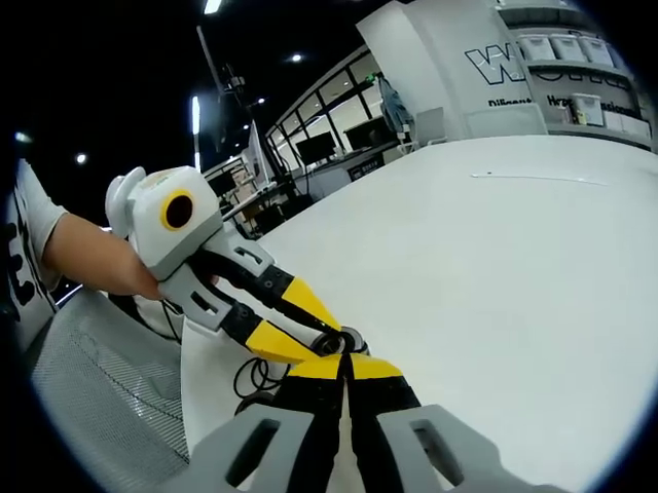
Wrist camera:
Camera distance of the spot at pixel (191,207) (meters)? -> 0.127 m
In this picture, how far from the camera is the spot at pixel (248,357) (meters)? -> 0.186 m
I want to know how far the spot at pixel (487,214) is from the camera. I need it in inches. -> 9.0 in
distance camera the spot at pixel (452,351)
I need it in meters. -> 0.115 m
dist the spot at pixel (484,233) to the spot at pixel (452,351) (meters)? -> 0.147 m
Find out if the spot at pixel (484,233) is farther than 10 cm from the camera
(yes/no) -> yes
